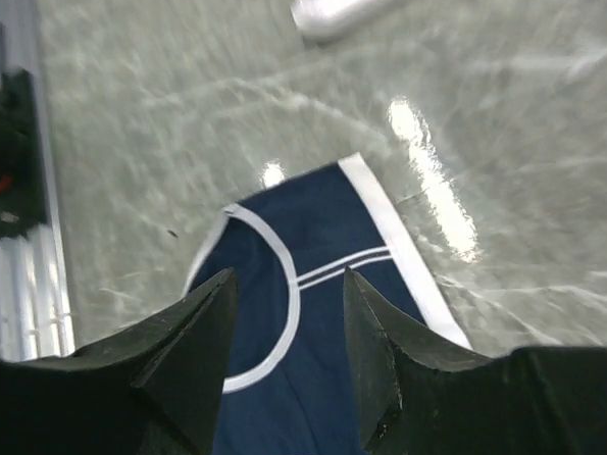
<question>Quick one: depth of point (314, 307)?
[A] 437 mm [B] 115 mm [C] 280 mm [D] 180 mm</question>
<answer>C</answer>
<question>How far off is point (321, 70) from whoever took this picture?
[A] 325 mm [B] 160 mm</question>
<answer>A</answer>
<question>For this image, determine the depth of point (545, 23).
[A] 84 mm [B] 47 mm [C] 270 mm [D] 151 mm</question>
<answer>C</answer>
<question>Do you think point (478, 182) or point (77, 109) is closer to the camera?
[A] point (77, 109) [B] point (478, 182)</question>
<answer>B</answer>
<question>In this picture, how far from the camera is point (330, 420)?
[A] 260 mm [B] 77 mm [C] 42 mm [D] 141 mm</question>
<answer>A</answer>
